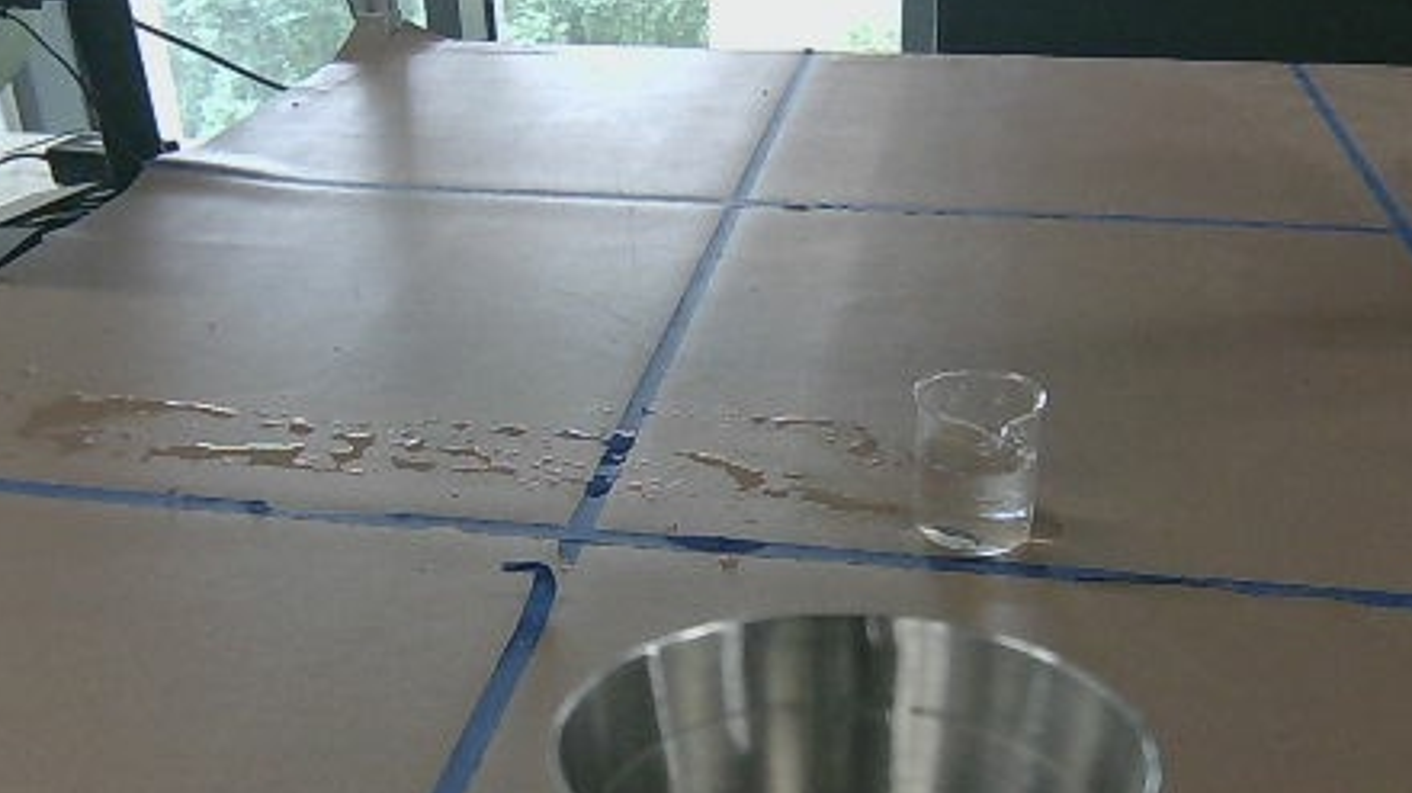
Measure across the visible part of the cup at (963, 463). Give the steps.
Physical size ≈ 4.7 cm
Opposite edges: (916, 463), (1038, 463)
Size in the image = 1038 - 916 = 122 px
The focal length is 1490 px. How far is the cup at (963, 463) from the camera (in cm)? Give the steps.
Depth = focal length · physical size / size in the image = 1490 · 4.7 / 122 = 57.4 cm
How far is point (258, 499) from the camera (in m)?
0.62
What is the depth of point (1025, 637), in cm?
52.7
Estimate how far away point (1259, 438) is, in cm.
65.4
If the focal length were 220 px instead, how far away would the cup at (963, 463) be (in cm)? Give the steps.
Depth = focal length · physical size / size in the image = 220 · 4.7 / 122 = 8.5 cm
